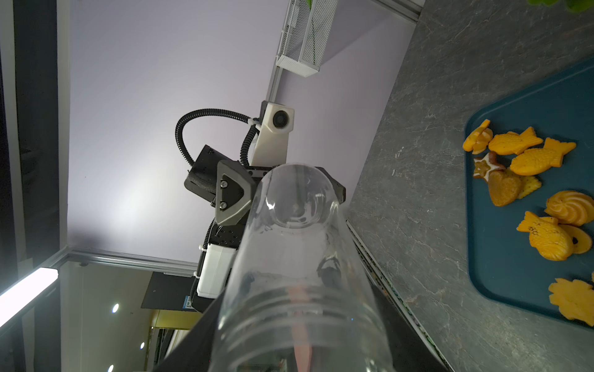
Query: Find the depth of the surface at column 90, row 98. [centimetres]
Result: about 59.1 centimetres
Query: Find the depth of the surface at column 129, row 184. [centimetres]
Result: about 67.3 centimetres
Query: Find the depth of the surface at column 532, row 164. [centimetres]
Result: about 28.9 centimetres
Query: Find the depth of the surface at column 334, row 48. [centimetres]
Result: about 65.3 centimetres
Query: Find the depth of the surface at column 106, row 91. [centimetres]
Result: about 59.3 centimetres
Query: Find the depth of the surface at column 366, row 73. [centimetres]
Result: about 68.7 centimetres
